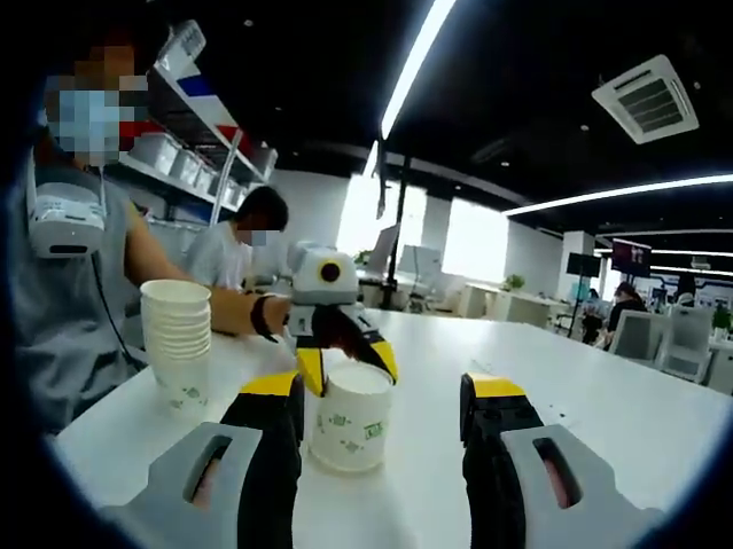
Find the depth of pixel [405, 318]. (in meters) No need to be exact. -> 0.85 meters
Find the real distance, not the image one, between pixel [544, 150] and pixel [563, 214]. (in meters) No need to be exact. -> 2.71 meters
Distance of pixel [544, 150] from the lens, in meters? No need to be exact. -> 2.45 meters
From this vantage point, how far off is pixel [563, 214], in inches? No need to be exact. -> 164 inches
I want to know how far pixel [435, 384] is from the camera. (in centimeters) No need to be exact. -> 37 centimeters
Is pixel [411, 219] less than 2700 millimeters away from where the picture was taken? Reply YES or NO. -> NO
